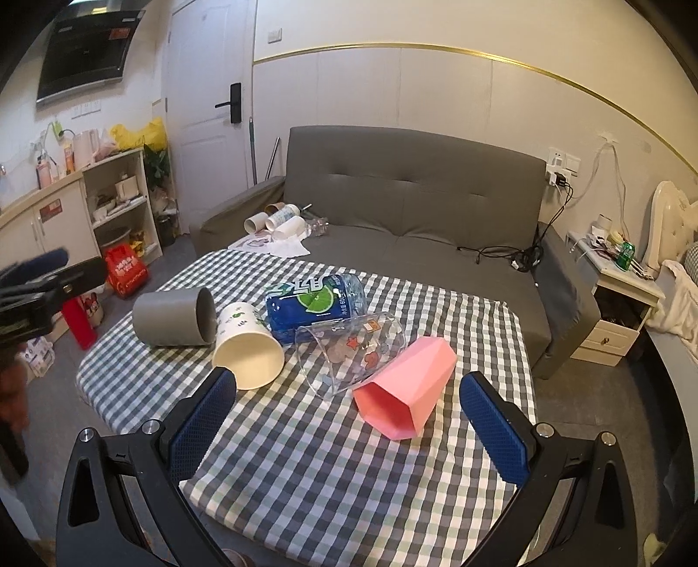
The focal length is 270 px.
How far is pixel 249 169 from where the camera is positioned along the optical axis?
4.531 ft

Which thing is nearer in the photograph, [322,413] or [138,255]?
[322,413]

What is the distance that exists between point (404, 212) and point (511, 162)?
508 millimetres

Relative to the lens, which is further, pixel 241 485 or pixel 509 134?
pixel 509 134

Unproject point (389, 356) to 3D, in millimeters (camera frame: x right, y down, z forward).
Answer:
(39, 61, 254)

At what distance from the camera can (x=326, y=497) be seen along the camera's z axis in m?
0.170

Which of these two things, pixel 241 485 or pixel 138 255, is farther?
pixel 138 255

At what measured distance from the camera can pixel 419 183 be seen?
1.010 metres

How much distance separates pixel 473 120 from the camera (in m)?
0.875

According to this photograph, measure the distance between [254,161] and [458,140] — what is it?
0.956 meters

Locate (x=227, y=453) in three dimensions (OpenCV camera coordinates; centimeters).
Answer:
(-11.0, 14.4, 19.2)

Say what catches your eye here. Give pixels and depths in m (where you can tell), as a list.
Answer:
- grey sofa (415, 209): 1.055 m
- white paper cup (246, 349): 0.249 m
- grey cup (174, 317): 0.259 m
- pink faceted cup (403, 387): 0.198 m
- checked table (305, 457): 0.199 m
- clear printed cup (349, 349)

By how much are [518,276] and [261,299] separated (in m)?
0.899

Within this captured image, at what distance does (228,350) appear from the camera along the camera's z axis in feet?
0.773

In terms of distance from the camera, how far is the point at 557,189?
0.858 meters

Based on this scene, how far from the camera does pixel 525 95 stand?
28.14 inches

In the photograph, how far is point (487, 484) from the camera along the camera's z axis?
0.170 metres

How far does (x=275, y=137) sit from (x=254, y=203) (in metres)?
0.448
